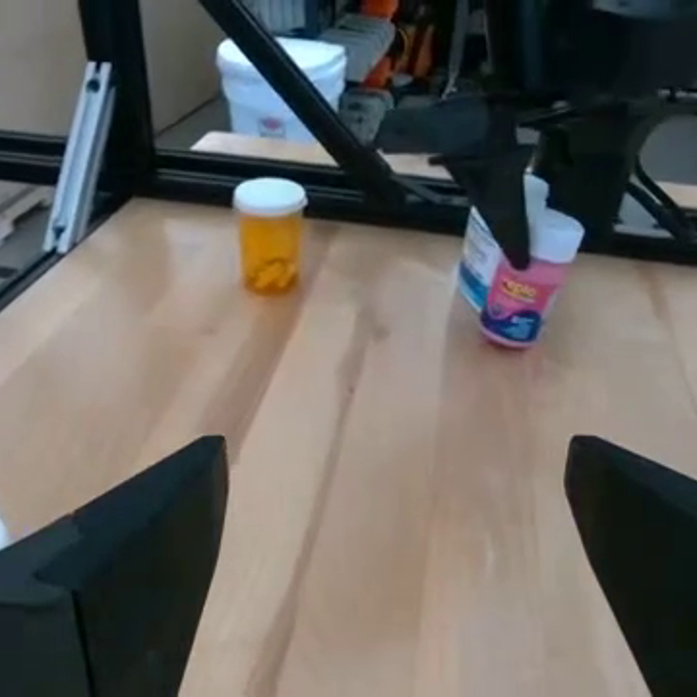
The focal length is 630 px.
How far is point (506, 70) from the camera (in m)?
0.311
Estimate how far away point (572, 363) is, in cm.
37.6
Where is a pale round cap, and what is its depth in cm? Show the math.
Location: (270, 196)
Edges: (235, 197), (304, 197)
Size in the image = 304 - 235 = 69 px
True size ~ 4.4 cm
Depth = focal length * true size / size in the image = 630 * 4.4 / 69 = 40.2 cm
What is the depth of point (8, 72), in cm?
204.2
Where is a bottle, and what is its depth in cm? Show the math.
Location: (523, 287)
Edges: (497, 344), (558, 212)
Size in the image = sqrt((558 - 497)**2 + (344 - 212)**2) = 145 px
True size ~ 8.2 cm
Depth = focal length * true size / size in the image = 630 * 8.2 / 145 = 35.6 cm
